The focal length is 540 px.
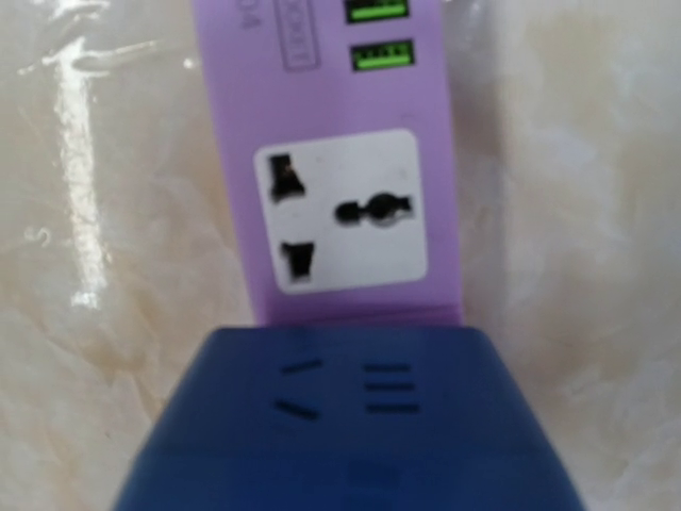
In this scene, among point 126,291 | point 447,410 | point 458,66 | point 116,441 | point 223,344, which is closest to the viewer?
point 447,410

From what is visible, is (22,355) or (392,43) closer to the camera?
(392,43)

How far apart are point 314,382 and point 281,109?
54 mm

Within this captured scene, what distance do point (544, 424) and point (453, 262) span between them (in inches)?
3.60

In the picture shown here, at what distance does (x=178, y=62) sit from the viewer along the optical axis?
0.13 metres

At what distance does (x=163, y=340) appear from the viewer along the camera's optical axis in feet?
0.54

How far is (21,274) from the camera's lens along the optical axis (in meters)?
0.16

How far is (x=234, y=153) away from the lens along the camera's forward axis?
11.0cm

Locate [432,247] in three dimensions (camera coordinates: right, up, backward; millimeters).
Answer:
(21, 2, -117)

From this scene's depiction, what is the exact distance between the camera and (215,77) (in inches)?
4.11

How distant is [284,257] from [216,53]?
0.148 ft

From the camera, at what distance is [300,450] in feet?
0.25

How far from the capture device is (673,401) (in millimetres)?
170

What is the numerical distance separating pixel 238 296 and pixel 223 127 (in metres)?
0.06

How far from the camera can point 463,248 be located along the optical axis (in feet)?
0.49

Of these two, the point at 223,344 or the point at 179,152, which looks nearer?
the point at 223,344

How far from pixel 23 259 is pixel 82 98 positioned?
55mm

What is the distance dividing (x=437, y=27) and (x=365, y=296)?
0.06 meters

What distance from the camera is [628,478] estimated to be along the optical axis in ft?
0.60

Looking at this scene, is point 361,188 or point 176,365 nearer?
point 361,188

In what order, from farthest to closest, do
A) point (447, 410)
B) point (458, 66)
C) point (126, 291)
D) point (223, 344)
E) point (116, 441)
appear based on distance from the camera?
1. point (116, 441)
2. point (126, 291)
3. point (458, 66)
4. point (223, 344)
5. point (447, 410)

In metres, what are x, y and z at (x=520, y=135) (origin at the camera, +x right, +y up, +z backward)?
(0.049, 0.032, -0.138)

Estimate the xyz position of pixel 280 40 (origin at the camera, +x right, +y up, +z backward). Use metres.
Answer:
(-0.011, 0.042, -0.101)
